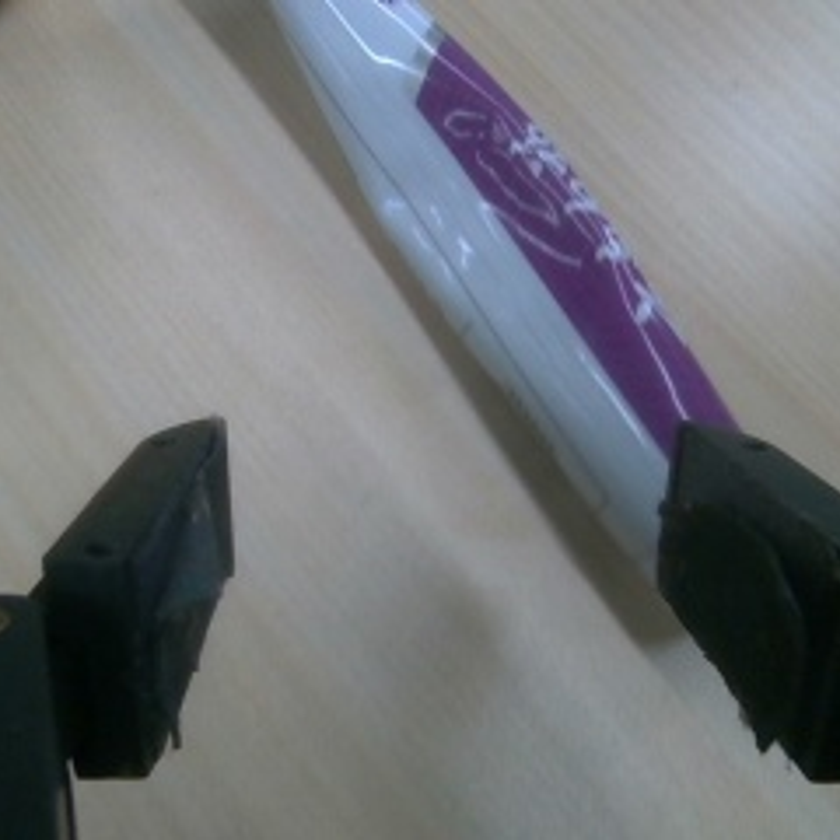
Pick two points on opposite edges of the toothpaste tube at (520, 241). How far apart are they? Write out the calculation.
Actual span ≈ 3.6 cm
Edge pixels: (438, 299), (587, 195)
Span in pixels = √((587 - 438)² + (299 - 195)²) = 182 px
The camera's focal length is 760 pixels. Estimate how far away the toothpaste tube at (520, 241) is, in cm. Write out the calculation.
Depth = focal length · actual span / span in pixels = 760 · 3.6 / 182 = 15.0 cm
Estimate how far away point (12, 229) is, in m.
0.162
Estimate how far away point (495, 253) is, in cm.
15.4
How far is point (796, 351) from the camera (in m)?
0.184
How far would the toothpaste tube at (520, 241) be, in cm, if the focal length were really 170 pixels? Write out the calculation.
Depth = focal length · actual span / span in pixels = 170 · 3.6 / 182 = 3.4 cm
